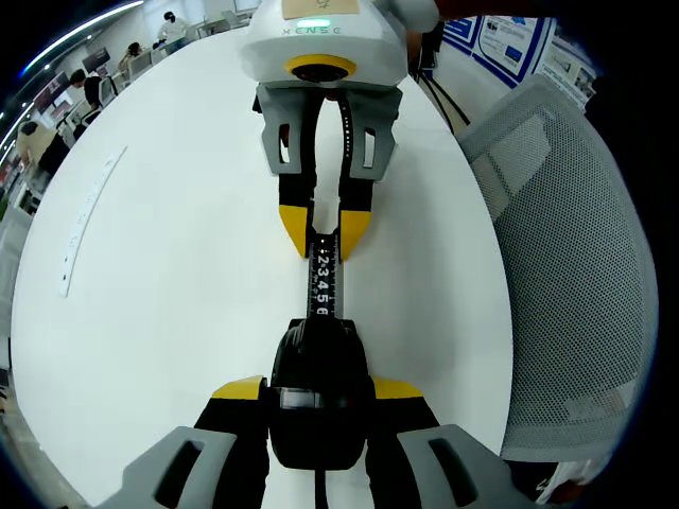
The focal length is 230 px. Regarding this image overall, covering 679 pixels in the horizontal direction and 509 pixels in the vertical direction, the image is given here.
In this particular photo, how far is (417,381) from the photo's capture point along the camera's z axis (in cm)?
15.3

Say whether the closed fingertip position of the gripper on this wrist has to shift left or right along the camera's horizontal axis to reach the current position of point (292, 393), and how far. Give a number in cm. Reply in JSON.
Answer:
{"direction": "left", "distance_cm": 1.8}

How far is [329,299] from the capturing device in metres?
0.167

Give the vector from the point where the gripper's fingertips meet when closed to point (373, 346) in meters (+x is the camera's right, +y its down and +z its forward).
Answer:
(0.031, 0.001, 0.048)

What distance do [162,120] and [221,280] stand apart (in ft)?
1.362

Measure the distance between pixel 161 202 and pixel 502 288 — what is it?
1.301 ft

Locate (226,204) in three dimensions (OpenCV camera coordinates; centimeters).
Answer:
(-10.5, -6.6, 20.6)

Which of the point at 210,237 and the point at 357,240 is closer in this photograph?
the point at 357,240

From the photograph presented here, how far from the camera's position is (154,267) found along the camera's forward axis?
0.184 m

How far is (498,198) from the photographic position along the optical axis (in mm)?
228

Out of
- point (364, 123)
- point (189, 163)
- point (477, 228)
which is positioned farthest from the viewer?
point (189, 163)

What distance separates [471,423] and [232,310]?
23.7 centimetres

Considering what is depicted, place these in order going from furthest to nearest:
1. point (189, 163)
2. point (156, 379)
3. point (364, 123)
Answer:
point (189, 163)
point (156, 379)
point (364, 123)

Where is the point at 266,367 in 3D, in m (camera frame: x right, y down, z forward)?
(-0.048, 0.077, 0.158)

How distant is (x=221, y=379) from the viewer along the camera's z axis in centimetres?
15.3

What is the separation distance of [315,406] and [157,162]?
0.372 m

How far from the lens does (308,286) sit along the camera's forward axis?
6.77 inches

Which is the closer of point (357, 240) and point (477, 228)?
point (357, 240)

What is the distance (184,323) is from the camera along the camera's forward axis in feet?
0.548

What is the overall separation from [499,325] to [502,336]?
0.013m

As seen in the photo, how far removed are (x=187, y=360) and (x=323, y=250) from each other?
154mm

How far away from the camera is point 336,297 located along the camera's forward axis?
0.555 ft

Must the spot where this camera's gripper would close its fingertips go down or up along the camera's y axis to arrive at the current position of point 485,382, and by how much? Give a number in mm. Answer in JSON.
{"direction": "down", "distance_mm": 46}

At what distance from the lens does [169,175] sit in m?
0.227

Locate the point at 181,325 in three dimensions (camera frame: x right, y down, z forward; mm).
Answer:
(-132, 51, 167)

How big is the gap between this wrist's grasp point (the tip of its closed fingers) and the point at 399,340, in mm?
71

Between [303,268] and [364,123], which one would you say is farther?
[303,268]
